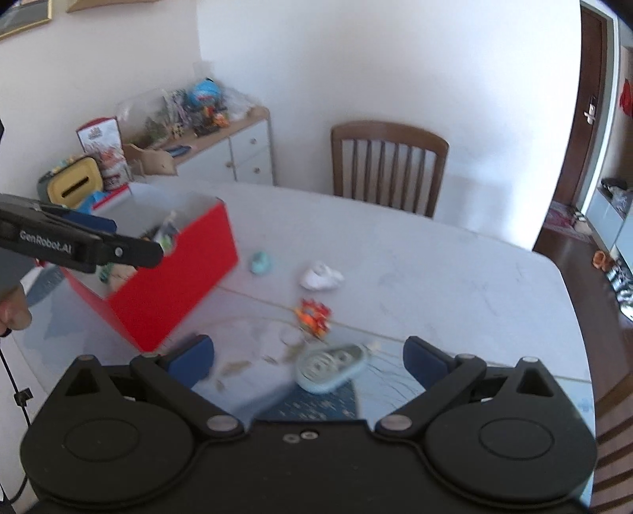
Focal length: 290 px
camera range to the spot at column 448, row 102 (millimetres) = 885
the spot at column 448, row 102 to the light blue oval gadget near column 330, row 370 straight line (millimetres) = 1058
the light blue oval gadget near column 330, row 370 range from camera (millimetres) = 294
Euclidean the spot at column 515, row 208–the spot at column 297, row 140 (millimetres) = 1008
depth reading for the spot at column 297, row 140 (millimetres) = 1225
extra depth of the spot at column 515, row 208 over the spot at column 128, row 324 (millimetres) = 743
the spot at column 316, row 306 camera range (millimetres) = 364
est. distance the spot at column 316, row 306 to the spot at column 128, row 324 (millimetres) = 227
